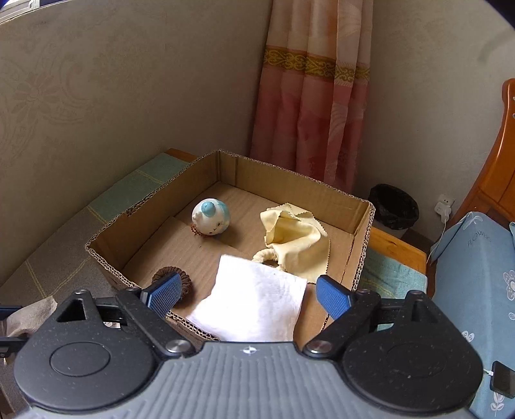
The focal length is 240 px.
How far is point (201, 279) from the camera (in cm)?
26.7
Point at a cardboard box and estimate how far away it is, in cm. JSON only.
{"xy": [151, 236], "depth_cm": 30.5}
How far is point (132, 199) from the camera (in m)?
0.380
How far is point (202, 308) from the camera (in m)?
0.206
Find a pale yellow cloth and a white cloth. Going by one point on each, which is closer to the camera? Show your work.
Pale yellow cloth: pixel (297, 240), depth: about 28.3 cm
White cloth: pixel (254, 301), depth: about 22.9 cm
Depths: 22.9 < 28.3
Answer: white cloth
